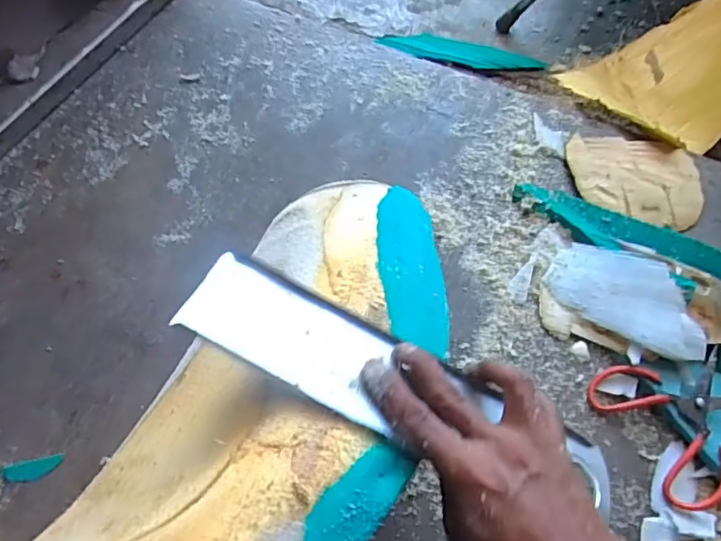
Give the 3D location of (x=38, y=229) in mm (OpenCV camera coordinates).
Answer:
(-433, -55, 746)

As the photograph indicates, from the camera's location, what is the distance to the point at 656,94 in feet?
2.974

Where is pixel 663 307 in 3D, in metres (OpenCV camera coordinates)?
(0.339, 0.042, 0.621)

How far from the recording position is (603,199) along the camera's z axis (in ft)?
2.408

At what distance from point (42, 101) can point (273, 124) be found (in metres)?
0.347

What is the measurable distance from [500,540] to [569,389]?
1.193 feet

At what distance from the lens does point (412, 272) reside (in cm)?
46.4

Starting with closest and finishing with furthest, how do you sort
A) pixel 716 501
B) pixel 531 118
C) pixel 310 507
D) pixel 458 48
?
pixel 310 507 < pixel 716 501 < pixel 531 118 < pixel 458 48

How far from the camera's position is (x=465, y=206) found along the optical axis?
75.3 centimetres

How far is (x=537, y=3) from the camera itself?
112.0 cm

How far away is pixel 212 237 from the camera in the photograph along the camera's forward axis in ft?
2.392

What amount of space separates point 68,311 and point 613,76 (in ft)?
2.956

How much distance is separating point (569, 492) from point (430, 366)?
0.109 metres

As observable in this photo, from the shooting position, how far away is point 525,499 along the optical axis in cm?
30.3

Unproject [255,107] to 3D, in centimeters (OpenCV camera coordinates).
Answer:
(-16.0, -24.8, 84.6)

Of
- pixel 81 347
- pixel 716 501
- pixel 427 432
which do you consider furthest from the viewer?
pixel 81 347

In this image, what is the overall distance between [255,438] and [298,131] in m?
0.588

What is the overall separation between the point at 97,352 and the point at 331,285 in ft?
1.233

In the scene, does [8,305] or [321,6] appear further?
[321,6]

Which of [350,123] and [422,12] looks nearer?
[350,123]

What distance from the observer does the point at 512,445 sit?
1.057 feet

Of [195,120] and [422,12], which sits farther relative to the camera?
[422,12]

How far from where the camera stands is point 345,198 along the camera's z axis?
21.58 inches
